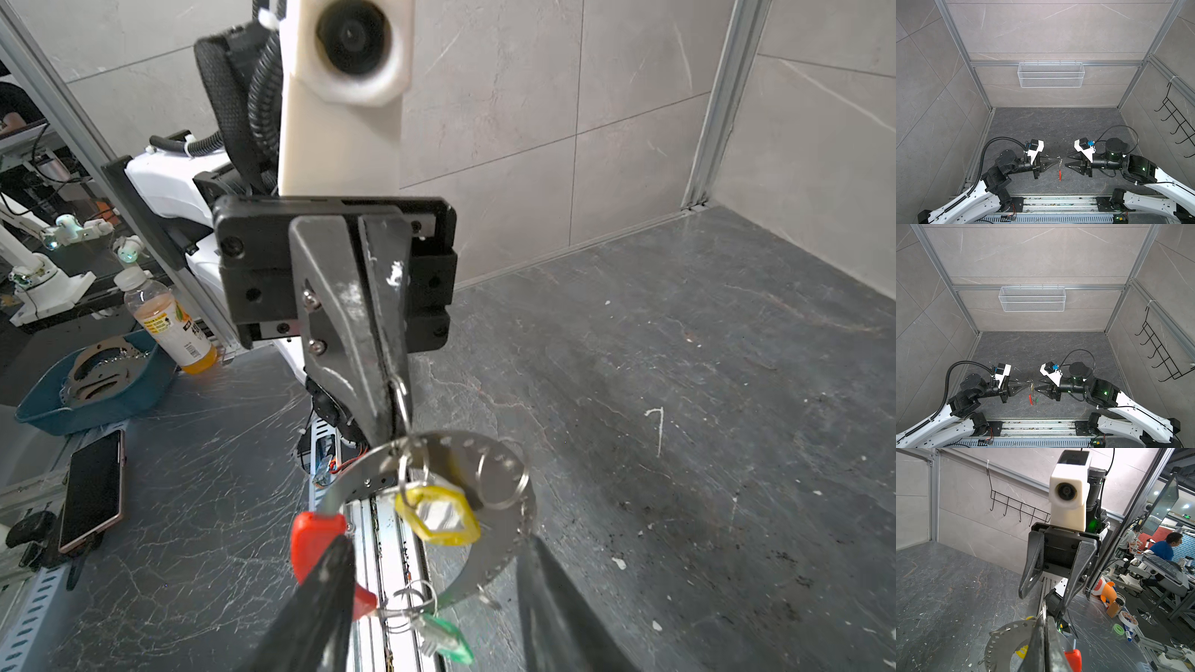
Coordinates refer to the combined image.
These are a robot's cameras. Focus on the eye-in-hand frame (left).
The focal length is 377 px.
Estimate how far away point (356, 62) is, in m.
0.113
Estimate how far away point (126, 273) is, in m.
0.598
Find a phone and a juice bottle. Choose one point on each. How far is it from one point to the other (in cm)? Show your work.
Phone: pixel (94, 492), depth ≈ 53.7 cm
Juice bottle: pixel (169, 327), depth ≈ 64.2 cm
Gap in the image plane ≈ 22.6 cm
Depth gap = 64.2 - 53.7 = 10.5 cm
Distance = sqrt(gap in the image plane^2 + depth gap^2) = sqrt(22.6^2 + 10.5^2) = 24.9 cm
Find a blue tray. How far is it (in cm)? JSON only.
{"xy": [96, 384], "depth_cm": 69.4}
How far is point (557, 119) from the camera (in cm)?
66.6
